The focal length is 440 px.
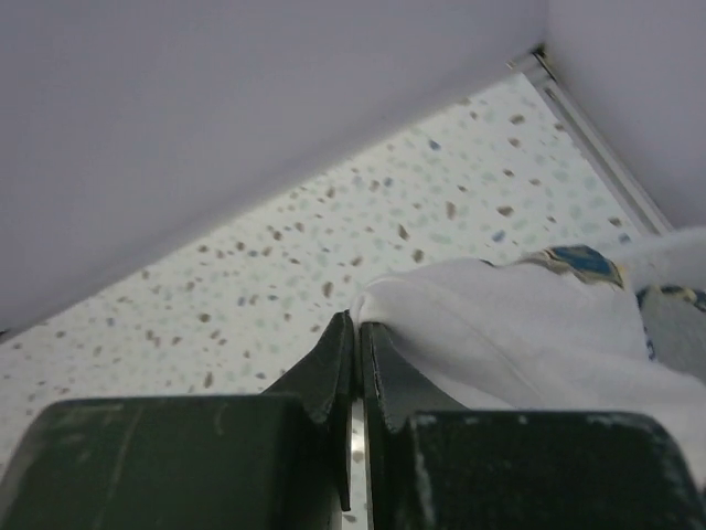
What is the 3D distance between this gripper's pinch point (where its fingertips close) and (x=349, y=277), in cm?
48.3

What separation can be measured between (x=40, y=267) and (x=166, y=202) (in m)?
0.268

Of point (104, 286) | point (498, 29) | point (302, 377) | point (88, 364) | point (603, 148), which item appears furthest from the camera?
point (104, 286)

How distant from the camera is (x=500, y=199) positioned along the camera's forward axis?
59.3 centimetres

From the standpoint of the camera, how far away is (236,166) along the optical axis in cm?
69.6

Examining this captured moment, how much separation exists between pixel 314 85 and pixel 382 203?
0.634ft

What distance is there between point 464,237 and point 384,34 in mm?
293

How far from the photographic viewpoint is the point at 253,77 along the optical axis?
573 mm

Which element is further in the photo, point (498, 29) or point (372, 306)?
point (498, 29)

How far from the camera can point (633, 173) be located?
21.60 inches

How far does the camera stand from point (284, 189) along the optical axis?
0.739m

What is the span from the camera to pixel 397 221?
0.638m

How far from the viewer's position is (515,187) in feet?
1.941

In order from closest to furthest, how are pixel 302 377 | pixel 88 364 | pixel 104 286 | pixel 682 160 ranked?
pixel 302 377 < pixel 682 160 < pixel 88 364 < pixel 104 286

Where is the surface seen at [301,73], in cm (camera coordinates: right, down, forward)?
(-8.2, -27.0, 58.9)

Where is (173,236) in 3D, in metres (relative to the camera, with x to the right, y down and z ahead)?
(-0.341, -0.063, 0.784)

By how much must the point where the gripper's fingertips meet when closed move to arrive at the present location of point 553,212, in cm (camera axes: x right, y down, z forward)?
(25.0, -9.5, 41.2)

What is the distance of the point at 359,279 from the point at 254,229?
0.725 ft

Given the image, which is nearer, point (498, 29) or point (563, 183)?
point (563, 183)

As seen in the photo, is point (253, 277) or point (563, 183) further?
point (253, 277)

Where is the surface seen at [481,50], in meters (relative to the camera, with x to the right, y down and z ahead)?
(0.179, -0.331, 0.644)

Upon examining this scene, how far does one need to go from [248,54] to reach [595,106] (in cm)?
46.6

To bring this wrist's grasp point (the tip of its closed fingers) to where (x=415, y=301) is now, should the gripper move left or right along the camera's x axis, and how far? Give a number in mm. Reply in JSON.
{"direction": "right", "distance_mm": 19}

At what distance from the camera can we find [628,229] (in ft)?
1.710

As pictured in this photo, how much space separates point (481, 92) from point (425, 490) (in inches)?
28.51

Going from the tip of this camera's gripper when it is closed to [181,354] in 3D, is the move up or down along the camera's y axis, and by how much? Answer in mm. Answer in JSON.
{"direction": "down", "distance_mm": 115}

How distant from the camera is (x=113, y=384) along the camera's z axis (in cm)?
71.7
